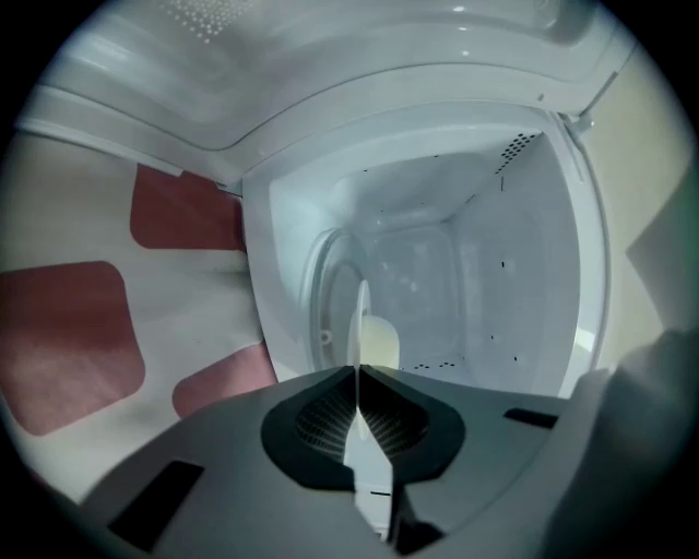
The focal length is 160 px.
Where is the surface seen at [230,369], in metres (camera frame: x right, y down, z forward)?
(-0.084, 0.061, 0.093)

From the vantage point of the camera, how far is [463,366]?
0.851ft

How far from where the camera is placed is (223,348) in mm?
92

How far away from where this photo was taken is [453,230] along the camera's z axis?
258mm

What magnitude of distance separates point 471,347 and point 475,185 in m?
0.260

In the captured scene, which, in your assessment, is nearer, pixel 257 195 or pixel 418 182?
pixel 257 195

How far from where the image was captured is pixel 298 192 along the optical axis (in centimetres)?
11.0

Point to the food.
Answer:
(379, 341)

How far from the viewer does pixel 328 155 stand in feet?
0.258

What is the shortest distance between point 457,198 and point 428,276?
157mm

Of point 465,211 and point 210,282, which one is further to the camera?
point 465,211

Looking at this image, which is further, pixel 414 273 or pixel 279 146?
pixel 414 273

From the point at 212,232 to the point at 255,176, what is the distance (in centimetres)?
5.0

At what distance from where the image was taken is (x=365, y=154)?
0.265ft

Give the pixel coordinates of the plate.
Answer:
(360, 310)

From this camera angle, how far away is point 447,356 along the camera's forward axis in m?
0.293

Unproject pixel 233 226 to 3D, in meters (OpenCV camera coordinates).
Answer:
(-0.093, -0.045, 0.110)

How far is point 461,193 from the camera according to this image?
0.530ft

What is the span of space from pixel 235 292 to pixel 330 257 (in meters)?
0.084
